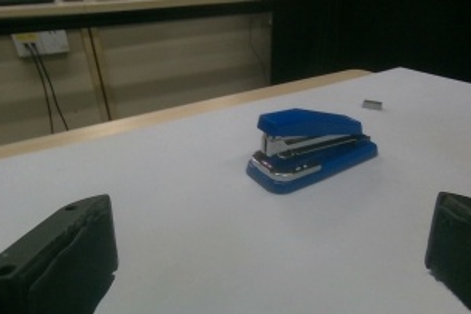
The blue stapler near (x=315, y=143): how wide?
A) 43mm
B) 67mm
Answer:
B
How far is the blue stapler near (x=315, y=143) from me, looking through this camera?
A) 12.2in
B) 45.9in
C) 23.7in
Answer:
A
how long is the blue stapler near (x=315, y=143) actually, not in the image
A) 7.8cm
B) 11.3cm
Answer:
B
